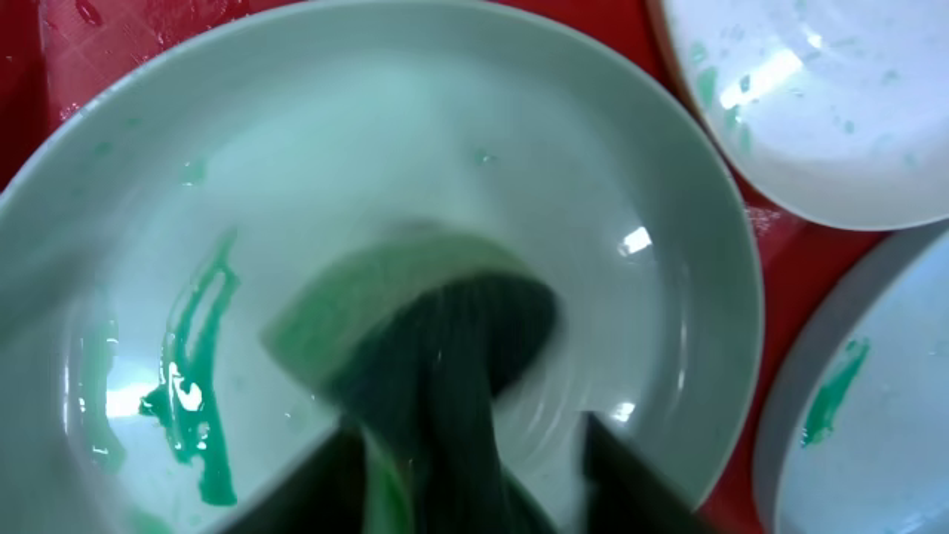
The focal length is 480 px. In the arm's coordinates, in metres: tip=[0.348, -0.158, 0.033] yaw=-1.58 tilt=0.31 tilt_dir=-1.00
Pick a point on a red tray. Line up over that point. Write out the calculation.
Red tray: pixel (100, 36)
Where the gripper would land: (436, 354)
Error right in the picture ≈ -0.066 m
Error up in the picture ≈ 0.075 m
Picture right, in the arm's axes = (cos(yaw), sin(yaw)) = (cos(-1.58), sin(-1.58)) = (-0.009, -1.000)
Picture up, in the arm's axes = (-sin(yaw), cos(yaw)) = (1.000, -0.009)
Move = error right × picture right + error up × picture up = -0.066 × (-0.009, -1.000) + 0.075 × (1.000, -0.009) = (0.076, 0.065) m
New position = tip + move = (0.348, -0.158) + (0.076, 0.065) = (0.424, -0.093) m
Length of the move = √(0.076² + 0.065²) = 0.100 m
Lined up already (within 0.02 m)? 0.100 ≥ 0.02, so no
